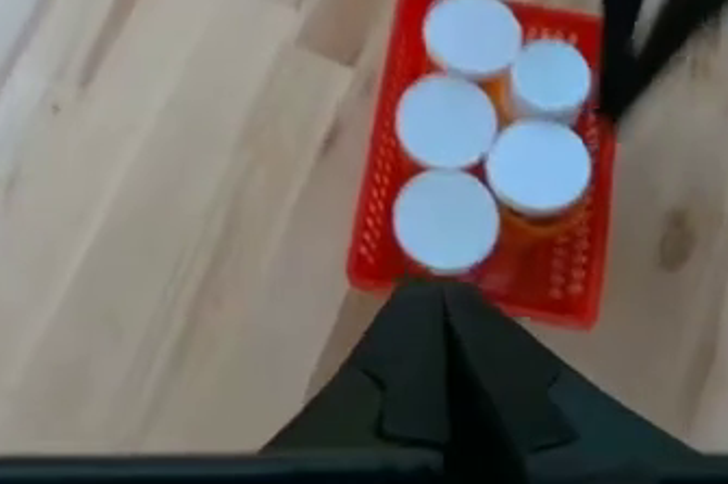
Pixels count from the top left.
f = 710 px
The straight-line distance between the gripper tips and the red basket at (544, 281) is 21.9 cm.
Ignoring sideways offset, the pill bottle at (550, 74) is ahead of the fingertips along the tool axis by 22.4 cm.
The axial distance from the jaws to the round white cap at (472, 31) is 23.9 cm.
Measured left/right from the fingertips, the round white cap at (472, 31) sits 3.3 cm to the right.
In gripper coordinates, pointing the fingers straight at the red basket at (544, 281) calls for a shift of 6.4 cm to the right and 9.1 cm down.
